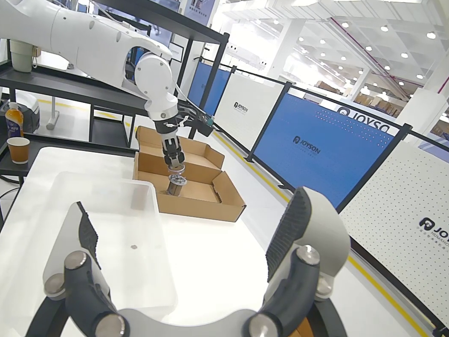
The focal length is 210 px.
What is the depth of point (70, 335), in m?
0.261
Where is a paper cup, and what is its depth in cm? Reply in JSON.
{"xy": [19, 145], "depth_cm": 80.1}
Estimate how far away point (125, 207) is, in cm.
49.0
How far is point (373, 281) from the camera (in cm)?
145.6
